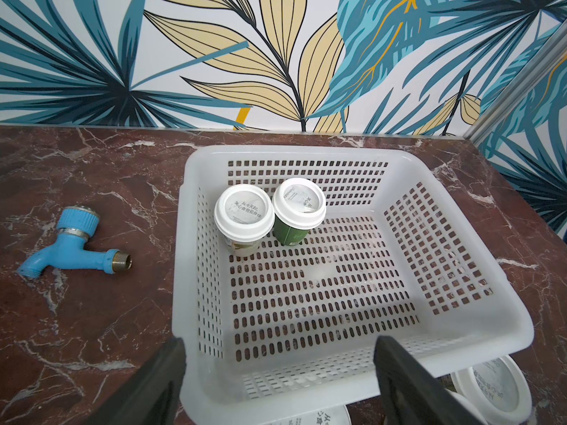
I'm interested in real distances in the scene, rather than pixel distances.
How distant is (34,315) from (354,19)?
1.967 feet

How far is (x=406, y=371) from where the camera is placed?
0.074 meters

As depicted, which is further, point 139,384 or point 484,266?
point 484,266

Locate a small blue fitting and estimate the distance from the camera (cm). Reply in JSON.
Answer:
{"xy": [68, 246], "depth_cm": 27.2}

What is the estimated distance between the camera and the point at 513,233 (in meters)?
0.494

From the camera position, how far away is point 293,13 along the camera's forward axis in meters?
0.392

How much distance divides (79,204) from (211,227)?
20.0cm

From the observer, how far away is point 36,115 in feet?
1.332

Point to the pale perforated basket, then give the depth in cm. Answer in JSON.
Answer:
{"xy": [454, 279], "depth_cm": 31.4}

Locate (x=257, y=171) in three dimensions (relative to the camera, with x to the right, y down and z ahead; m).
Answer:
(-0.036, -0.053, 0.329)

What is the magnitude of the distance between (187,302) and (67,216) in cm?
21.2

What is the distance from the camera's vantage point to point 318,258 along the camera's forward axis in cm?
35.7

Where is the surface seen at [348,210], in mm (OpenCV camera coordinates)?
(112, -4, 417)

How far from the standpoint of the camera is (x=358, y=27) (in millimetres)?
432

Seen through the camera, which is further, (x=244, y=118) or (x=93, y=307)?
(x=244, y=118)

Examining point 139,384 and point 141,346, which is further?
point 141,346

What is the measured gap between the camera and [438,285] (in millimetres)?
331

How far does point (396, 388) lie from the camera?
8.1 cm

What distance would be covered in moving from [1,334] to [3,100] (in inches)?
14.35
